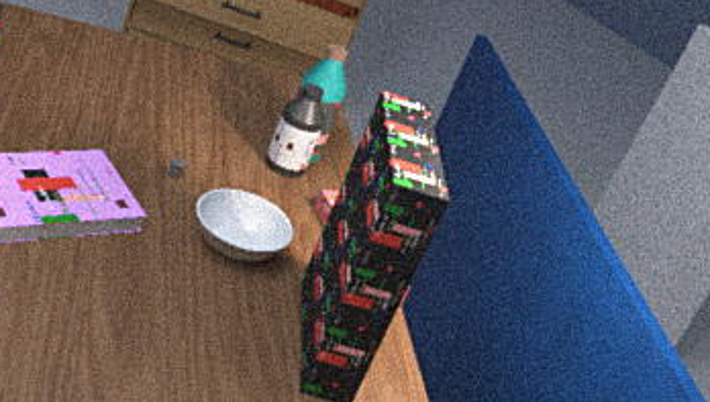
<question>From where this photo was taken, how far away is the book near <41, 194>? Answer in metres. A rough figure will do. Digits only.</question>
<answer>1.3</answer>
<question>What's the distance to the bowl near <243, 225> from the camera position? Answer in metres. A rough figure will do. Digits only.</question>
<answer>1.4</answer>
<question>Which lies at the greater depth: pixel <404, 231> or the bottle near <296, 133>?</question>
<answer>bottle near <296, 133></answer>
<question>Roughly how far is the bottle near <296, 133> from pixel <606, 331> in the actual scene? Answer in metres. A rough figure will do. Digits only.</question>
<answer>0.5</answer>
